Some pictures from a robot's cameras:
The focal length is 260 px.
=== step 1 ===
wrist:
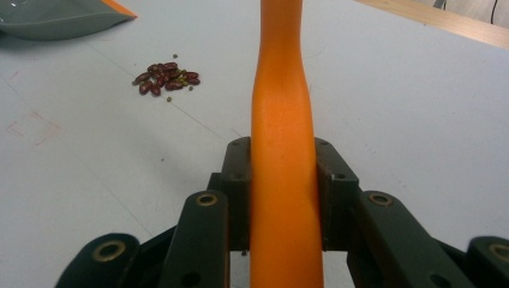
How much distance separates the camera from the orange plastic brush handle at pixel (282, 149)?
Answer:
Approx. 8.8 centimetres
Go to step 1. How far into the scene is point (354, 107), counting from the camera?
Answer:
Approx. 25.1 centimetres
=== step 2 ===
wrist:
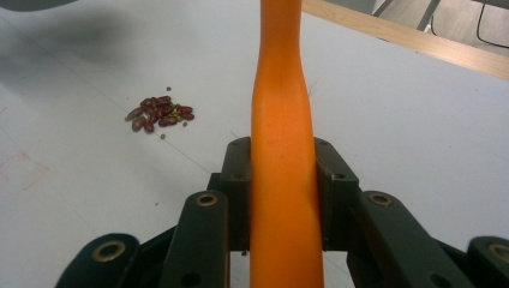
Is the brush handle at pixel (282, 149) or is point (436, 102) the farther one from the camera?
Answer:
Point (436, 102)
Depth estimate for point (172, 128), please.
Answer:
Approx. 25.9 centimetres
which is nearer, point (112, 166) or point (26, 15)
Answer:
Point (112, 166)
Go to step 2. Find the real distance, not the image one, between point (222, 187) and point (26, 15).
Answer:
Approx. 50.6 centimetres
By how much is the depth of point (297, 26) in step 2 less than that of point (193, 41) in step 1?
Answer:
20.8 centimetres
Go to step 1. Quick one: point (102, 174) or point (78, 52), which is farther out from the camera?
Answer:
Point (78, 52)
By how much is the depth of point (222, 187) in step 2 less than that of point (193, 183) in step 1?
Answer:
12.7 centimetres
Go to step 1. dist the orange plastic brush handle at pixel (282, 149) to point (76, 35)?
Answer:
Approx. 35.1 centimetres
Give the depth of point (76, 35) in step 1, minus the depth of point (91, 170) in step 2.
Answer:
9.0 centimetres
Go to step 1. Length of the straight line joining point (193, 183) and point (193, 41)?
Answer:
Approx. 19.3 centimetres
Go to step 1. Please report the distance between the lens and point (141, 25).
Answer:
Approx. 33.6 centimetres
